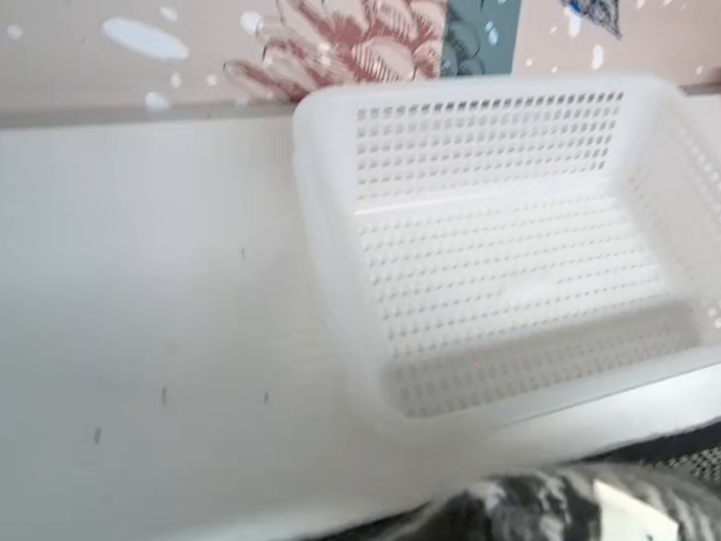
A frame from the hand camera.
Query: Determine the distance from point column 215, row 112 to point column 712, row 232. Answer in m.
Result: 0.478 meters
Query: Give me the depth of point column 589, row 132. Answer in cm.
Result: 51.0 centimeters
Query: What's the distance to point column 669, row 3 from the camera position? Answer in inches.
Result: 24.4 inches
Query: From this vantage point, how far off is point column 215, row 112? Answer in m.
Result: 0.607 meters
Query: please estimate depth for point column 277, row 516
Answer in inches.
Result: 15.1 inches
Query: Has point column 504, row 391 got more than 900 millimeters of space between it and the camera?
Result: no
